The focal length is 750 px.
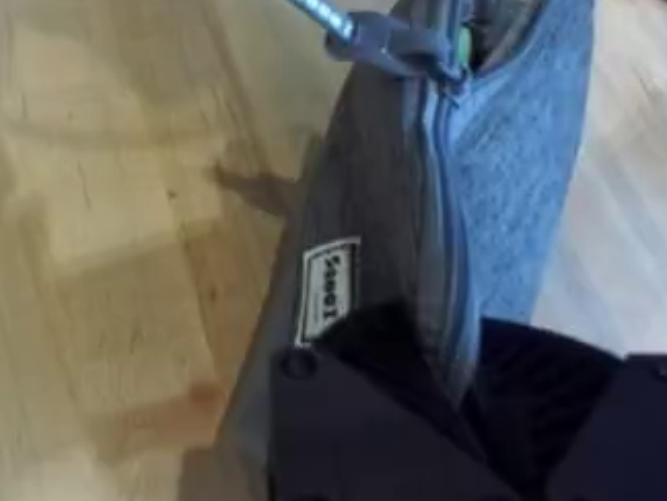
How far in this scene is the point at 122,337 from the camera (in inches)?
10.12

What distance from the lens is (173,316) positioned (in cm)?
26.5

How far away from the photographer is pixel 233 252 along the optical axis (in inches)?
11.12

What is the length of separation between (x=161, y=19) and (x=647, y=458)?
0.881ft

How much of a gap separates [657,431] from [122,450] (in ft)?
0.537

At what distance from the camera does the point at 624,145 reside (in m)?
0.357

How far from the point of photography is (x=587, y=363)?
165 mm

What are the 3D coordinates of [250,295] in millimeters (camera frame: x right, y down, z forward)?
(-31, 17, 276)

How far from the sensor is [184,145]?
299 millimetres

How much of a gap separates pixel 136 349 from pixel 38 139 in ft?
0.313

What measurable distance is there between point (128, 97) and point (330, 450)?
0.215m

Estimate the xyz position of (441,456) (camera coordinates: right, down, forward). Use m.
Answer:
(0.019, 0.036, 0.133)

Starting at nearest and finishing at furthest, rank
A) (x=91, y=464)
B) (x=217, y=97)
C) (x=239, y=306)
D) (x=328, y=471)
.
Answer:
(x=328, y=471) → (x=91, y=464) → (x=239, y=306) → (x=217, y=97)

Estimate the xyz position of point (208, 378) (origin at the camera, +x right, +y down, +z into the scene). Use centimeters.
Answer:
(-4.4, 4.5, 25.8)

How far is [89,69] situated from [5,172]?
0.197ft

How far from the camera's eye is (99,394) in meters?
0.246

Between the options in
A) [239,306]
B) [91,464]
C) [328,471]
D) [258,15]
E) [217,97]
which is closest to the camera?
[328,471]

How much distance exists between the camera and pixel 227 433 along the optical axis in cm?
25.1

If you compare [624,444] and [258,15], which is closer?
[624,444]

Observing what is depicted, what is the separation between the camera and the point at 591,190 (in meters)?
0.339

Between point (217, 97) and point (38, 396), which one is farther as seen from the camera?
point (217, 97)

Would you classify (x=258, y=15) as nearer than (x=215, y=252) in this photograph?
No

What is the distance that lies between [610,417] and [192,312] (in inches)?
6.30
